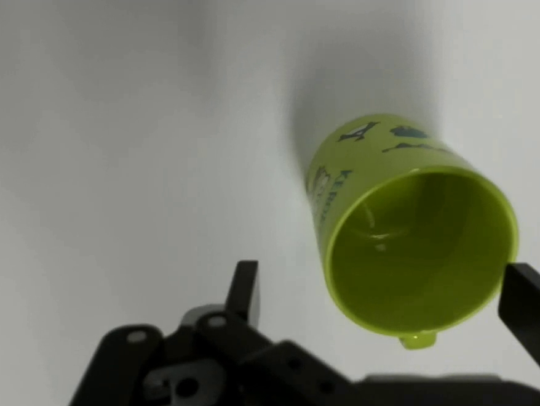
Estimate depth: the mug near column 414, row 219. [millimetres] 277
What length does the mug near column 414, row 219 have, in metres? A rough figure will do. 0.12
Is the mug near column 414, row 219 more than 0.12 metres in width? no
